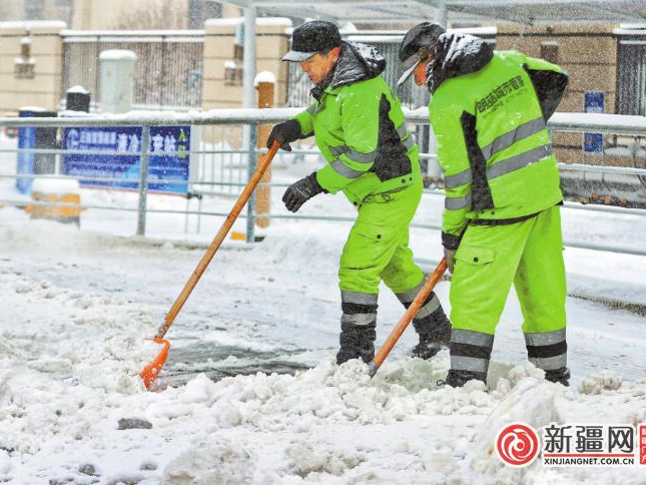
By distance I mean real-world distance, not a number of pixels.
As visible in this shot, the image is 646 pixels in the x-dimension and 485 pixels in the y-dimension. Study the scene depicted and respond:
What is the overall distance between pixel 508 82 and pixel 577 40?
48.2ft

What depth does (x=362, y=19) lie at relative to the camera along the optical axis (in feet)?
57.8

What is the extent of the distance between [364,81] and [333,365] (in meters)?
1.39

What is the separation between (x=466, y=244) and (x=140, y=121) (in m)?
6.62

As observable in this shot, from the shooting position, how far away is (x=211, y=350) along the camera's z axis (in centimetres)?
593

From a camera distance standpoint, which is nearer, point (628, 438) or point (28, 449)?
point (628, 438)

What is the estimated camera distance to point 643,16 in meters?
15.0

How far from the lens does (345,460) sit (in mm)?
3621

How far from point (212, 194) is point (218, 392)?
6.12 metres

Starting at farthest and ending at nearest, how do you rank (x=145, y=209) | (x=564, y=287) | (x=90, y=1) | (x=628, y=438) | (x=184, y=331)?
(x=90, y=1), (x=145, y=209), (x=184, y=331), (x=564, y=287), (x=628, y=438)

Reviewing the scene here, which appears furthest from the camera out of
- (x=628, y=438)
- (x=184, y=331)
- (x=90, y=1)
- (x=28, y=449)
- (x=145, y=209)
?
(x=90, y=1)

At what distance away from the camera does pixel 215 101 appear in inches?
948

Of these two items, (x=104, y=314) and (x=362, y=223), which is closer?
(x=362, y=223)

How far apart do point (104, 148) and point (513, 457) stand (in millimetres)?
8910

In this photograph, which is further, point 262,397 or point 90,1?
point 90,1

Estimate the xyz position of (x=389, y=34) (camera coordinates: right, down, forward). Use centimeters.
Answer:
(130, -410, 2045)

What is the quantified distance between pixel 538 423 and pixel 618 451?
32 cm

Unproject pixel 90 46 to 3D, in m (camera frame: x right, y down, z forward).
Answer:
(-6.02, -5.07, 26.86)

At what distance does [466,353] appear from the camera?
452cm

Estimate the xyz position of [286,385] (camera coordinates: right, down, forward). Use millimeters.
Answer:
(-159, 627, 4559)

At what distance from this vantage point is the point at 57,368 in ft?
16.9

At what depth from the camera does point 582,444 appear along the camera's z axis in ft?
10.7

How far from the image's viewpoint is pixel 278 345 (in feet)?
20.0
